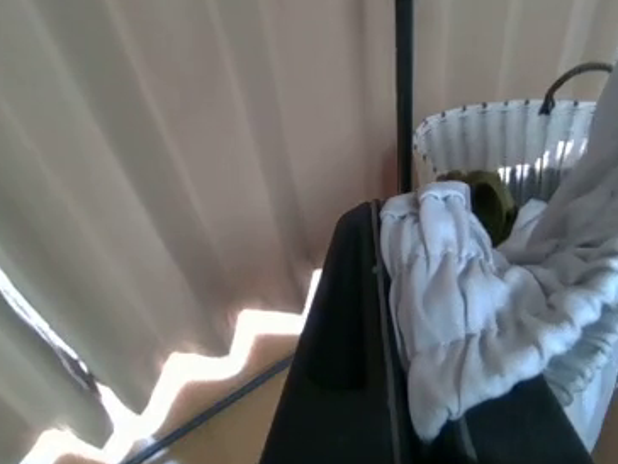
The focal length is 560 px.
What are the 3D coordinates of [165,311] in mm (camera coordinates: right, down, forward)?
(-254, 142, 1007)

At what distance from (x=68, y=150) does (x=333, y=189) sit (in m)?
0.478

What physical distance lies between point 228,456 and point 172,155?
1.851 feet

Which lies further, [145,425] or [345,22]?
[145,425]

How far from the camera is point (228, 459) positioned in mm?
1020

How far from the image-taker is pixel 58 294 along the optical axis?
0.845 meters

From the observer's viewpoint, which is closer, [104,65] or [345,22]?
[104,65]

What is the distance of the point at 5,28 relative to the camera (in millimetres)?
613

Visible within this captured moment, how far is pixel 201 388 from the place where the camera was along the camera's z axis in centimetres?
112.0

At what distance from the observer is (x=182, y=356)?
1113 millimetres

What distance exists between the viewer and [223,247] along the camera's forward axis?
0.997 m

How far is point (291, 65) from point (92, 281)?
17.85 inches

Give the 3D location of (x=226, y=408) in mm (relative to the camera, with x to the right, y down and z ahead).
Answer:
(-159, 345, 1086)

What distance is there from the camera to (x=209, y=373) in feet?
3.724

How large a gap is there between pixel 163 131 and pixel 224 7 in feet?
0.625

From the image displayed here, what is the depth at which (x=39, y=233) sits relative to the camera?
0.785 meters

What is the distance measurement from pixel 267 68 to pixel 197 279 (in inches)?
15.33

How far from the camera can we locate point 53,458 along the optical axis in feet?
3.486

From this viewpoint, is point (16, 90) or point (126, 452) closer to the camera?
point (16, 90)

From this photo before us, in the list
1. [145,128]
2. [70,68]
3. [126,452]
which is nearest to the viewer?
[70,68]

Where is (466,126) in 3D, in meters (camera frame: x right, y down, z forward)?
(0.269, -0.181, 0.930)

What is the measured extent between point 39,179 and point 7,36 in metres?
0.195

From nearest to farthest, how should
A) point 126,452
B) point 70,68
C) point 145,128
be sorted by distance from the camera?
point 70,68 → point 145,128 → point 126,452
